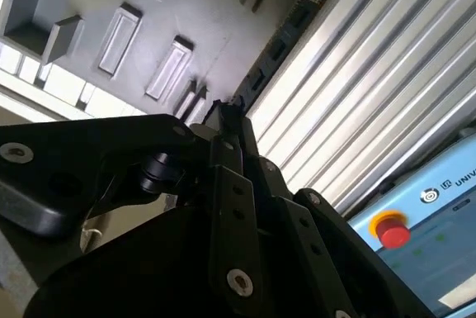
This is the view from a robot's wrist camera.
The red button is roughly 2.6 cm across.
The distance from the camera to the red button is 31.0 cm.
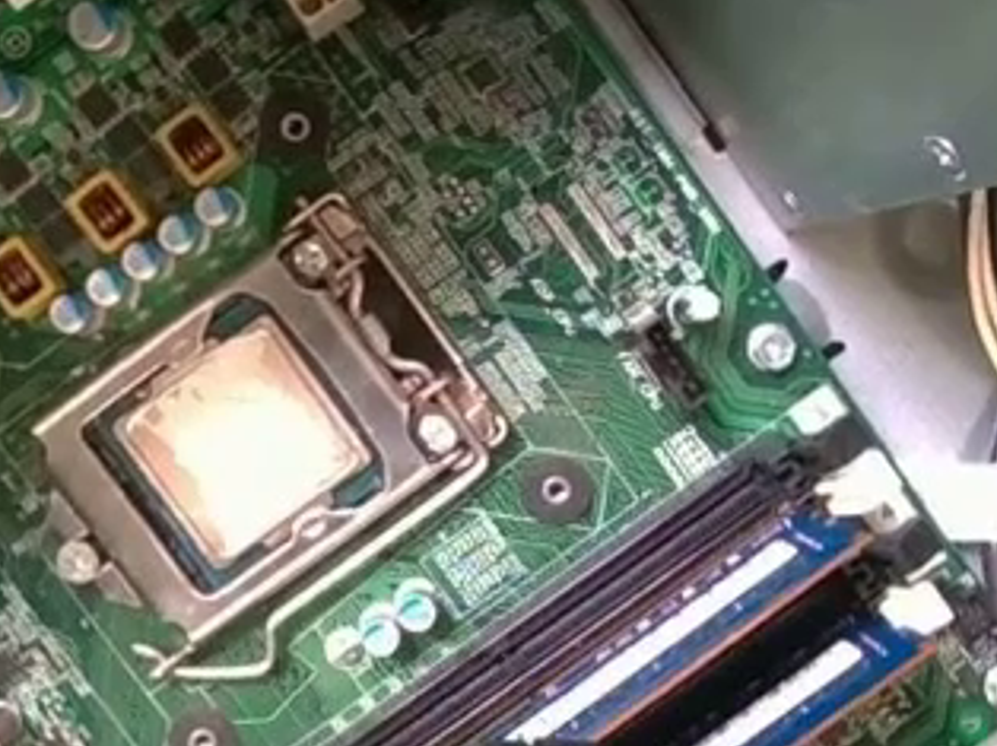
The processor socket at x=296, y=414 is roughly 6.7 cm across.
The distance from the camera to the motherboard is 20.8 cm.
